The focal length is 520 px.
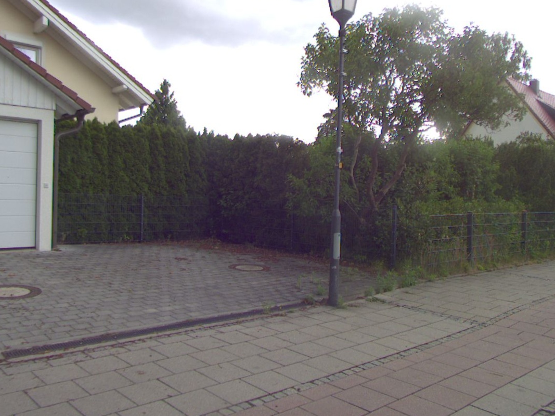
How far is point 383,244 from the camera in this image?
439 inches

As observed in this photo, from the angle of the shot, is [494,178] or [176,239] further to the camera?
[494,178]

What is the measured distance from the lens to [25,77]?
873cm

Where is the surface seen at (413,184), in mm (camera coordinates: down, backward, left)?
(-471, -11011, -2808)

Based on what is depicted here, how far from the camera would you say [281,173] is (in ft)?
39.1

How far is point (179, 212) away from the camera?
12.7 meters

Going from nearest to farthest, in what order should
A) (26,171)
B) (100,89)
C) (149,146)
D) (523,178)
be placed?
1. (26,171)
2. (149,146)
3. (523,178)
4. (100,89)

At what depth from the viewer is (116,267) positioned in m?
8.19

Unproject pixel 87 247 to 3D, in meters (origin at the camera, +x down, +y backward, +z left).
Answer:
(0.74, -9.72, 3.67)

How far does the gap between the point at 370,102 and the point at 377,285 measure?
103 inches

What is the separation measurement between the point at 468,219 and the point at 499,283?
2.16 meters

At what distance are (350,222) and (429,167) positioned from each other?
2.04 metres

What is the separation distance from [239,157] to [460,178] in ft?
17.7

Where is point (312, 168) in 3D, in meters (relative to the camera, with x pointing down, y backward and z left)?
(-0.73, -9.82, -0.66)

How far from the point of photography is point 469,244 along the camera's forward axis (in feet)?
33.8

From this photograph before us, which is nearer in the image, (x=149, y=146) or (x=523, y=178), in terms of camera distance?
(x=149, y=146)

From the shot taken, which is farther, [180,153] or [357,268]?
[180,153]

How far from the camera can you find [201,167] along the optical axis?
43.7ft

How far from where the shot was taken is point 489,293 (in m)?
7.76

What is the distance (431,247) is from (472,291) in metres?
1.51

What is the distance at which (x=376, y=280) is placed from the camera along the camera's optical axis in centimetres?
801

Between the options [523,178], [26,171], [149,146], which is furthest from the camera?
[523,178]

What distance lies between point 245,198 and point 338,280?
15.9 feet
